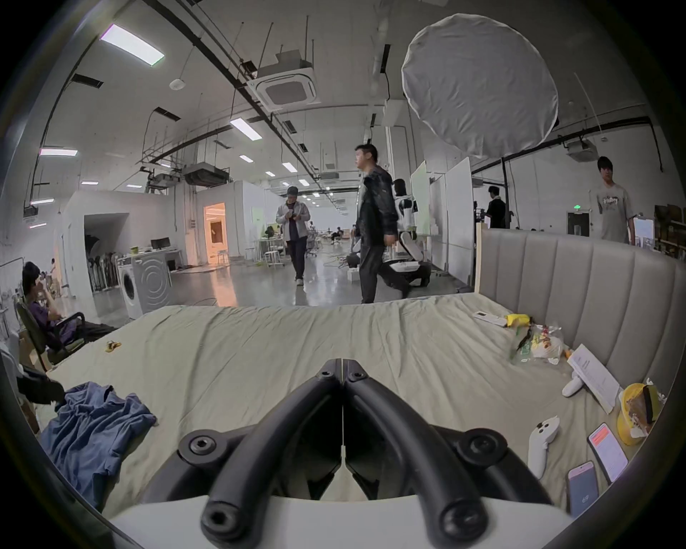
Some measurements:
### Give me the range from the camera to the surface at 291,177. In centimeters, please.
704.4 centimeters

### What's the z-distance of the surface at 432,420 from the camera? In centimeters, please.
30.5 centimeters

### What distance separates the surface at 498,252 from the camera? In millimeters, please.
751 millimeters

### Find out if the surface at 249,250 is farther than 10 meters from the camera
no

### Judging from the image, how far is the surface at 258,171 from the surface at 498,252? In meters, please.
8.169 meters

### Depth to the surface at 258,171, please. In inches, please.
265.0 inches

